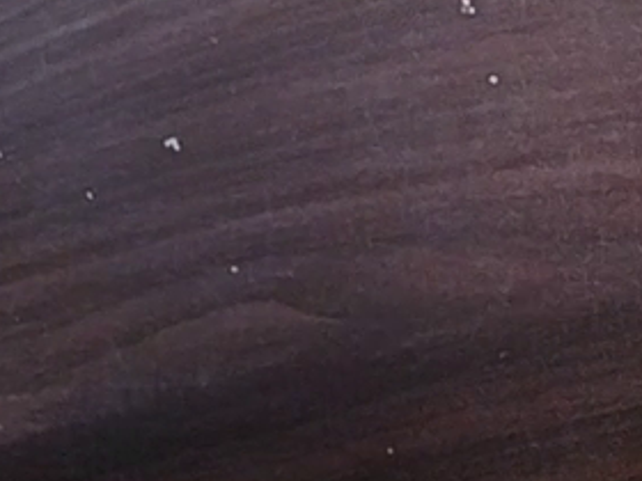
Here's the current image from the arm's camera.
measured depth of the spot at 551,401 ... 19.2 cm
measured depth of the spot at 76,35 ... 29.2 cm
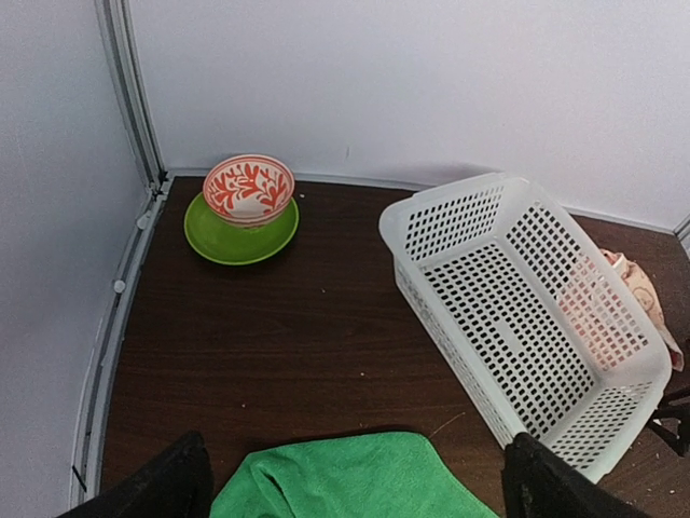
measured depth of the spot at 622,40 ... 34.2 cm
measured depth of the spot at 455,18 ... 35.4 cm
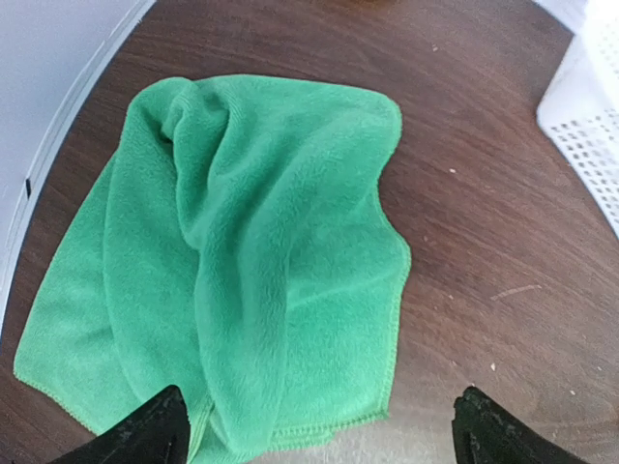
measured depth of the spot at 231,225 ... 14.5 cm
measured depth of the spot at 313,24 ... 21.5 cm
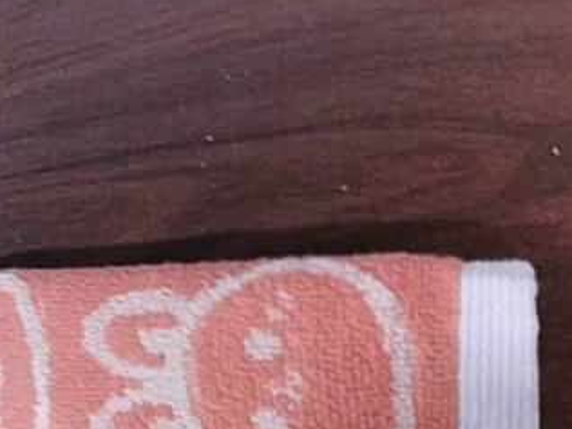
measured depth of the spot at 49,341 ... 13.5 cm
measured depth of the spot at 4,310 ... 14.1 cm
